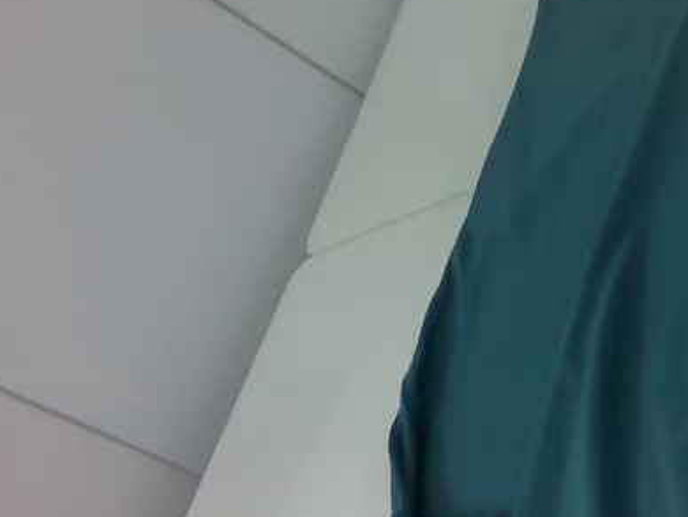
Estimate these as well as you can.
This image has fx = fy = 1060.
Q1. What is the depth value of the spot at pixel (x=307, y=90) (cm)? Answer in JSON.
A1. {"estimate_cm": 103.5}

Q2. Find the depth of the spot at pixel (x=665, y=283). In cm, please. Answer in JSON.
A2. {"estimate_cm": 46.6}

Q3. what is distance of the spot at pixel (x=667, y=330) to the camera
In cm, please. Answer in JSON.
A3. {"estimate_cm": 45.0}

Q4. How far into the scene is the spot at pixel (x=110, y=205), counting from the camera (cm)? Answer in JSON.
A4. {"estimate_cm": 95.6}

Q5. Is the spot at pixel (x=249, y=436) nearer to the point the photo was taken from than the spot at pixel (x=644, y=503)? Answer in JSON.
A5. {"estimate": false}

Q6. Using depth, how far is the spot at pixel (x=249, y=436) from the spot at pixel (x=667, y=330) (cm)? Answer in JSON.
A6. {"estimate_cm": 47.4}

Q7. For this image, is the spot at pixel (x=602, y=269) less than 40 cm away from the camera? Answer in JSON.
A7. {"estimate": false}

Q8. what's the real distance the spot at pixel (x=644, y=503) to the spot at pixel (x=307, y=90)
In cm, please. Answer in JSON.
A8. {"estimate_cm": 69.0}

